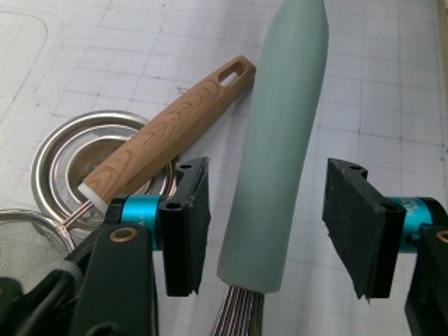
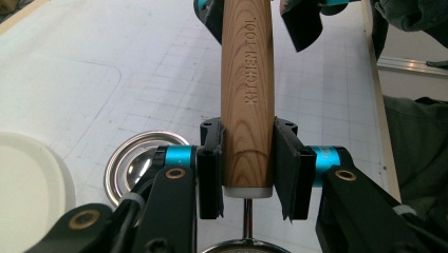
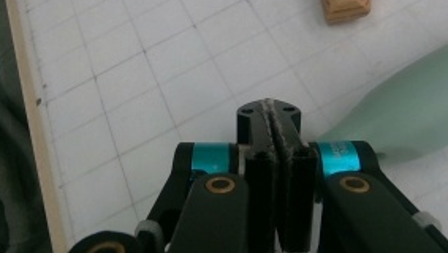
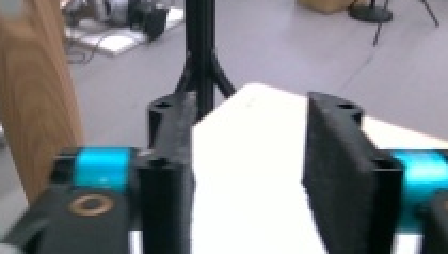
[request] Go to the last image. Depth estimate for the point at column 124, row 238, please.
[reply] 6.2 cm or so.
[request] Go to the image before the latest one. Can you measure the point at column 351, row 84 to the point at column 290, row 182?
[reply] About 5.8 cm apart.
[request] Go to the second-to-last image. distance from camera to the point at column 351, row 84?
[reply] Approximately 11.6 cm.
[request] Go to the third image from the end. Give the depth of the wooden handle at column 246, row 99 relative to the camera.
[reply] Around 9.2 cm.
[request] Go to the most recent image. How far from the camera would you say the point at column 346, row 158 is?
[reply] Around 8.6 cm.
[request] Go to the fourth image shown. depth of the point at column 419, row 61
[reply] Roughly 243.5 cm from the viewpoint.
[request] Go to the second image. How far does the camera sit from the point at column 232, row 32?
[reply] Looks like 9.9 cm.
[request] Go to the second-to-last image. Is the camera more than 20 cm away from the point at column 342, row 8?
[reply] no
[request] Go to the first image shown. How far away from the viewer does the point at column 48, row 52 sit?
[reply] Close to 22.0 cm.
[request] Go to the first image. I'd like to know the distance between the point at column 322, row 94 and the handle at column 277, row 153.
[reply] Around 11.5 cm.
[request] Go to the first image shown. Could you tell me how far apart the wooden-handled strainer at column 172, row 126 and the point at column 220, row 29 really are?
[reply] Best guess: 9.8 cm.
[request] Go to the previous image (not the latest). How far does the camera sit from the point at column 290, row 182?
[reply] Close to 7.4 cm.
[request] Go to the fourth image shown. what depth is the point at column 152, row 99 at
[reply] Looks like 204.4 cm.
